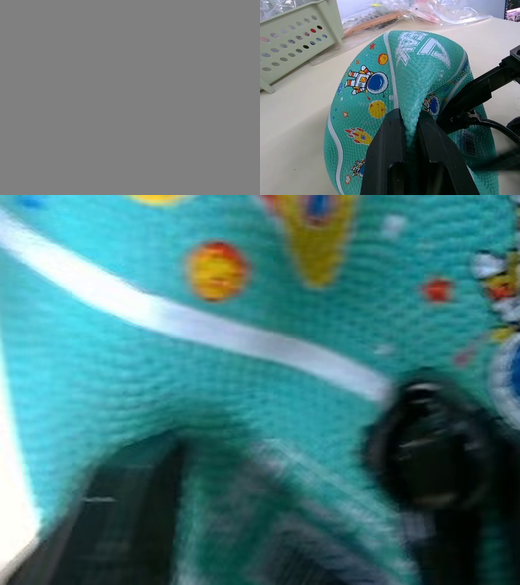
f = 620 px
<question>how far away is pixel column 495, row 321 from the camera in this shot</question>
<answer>0.094 metres</answer>
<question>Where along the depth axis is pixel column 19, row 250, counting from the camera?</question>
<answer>0.104 metres</answer>
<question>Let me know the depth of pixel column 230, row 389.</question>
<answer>0.102 metres</answer>
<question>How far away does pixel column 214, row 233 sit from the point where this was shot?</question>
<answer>0.095 metres</answer>
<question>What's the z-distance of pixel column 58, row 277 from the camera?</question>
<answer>0.102 metres</answer>
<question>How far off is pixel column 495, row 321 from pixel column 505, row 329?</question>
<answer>0.002 metres</answer>
